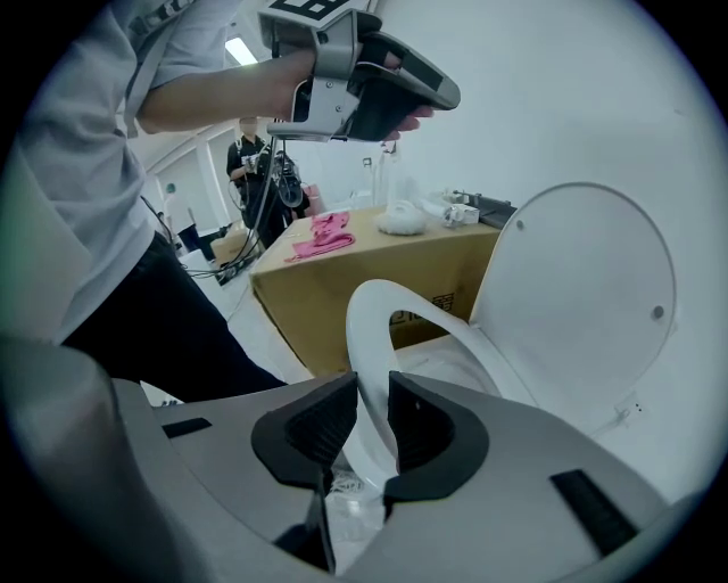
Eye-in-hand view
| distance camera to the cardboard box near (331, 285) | 41.6 cm |
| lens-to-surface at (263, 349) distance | 116.7 cm |
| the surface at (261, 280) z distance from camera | 37.6 cm |
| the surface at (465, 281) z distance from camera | 48.1 cm |
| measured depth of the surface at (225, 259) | 221.4 cm |
